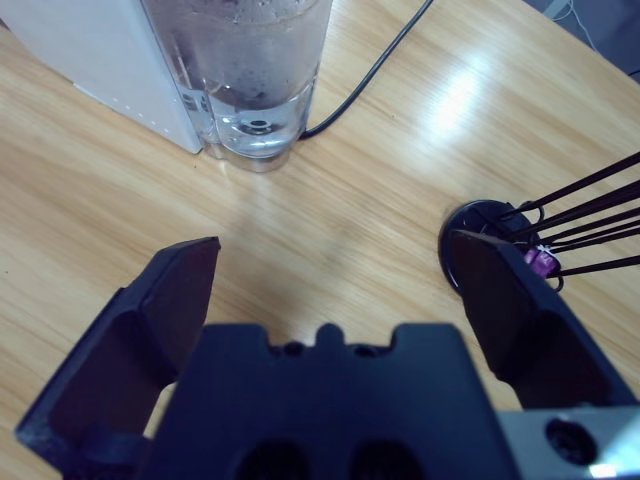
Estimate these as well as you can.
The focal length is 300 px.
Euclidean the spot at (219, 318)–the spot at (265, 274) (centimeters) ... 5.0
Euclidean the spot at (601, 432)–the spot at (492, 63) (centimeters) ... 42.2
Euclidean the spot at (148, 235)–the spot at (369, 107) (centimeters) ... 23.9
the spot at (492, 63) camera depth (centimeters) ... 34.6
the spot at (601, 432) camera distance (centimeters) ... 4.4
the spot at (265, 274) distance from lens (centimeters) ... 24.9
